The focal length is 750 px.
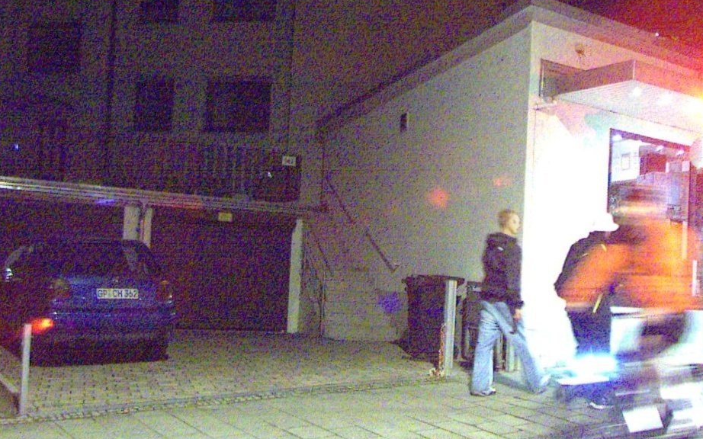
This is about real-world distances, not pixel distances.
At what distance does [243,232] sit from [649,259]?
8.95 metres

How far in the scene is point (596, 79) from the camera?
341 inches

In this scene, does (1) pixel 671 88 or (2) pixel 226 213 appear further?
(2) pixel 226 213

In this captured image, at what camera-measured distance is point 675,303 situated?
17.1ft

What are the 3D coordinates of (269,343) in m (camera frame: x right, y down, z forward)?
(-1.14, 1.65, 10.26)

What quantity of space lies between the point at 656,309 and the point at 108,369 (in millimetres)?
5296

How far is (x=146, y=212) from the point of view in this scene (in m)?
12.7

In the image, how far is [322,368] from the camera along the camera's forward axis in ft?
27.1

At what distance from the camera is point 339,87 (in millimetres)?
17532

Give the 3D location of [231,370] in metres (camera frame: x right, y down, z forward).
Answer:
(-1.29, 1.54, 7.88)

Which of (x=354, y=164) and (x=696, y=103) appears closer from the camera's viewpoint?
(x=696, y=103)

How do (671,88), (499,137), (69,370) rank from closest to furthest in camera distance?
(69,370) → (671,88) → (499,137)

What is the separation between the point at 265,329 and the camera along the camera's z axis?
12.4 meters

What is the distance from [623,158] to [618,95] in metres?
5.52

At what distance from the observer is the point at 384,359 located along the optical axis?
360 inches

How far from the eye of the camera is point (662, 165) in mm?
11480

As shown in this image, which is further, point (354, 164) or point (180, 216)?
point (354, 164)

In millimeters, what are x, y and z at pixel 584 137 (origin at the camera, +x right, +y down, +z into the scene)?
(2925, -990, 9954)

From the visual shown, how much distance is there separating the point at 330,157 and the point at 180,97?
190 inches

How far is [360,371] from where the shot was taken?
315 inches

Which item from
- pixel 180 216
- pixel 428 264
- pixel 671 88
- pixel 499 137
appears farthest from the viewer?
pixel 180 216

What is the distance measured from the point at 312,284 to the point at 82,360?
5.48 meters

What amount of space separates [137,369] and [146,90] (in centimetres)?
1568
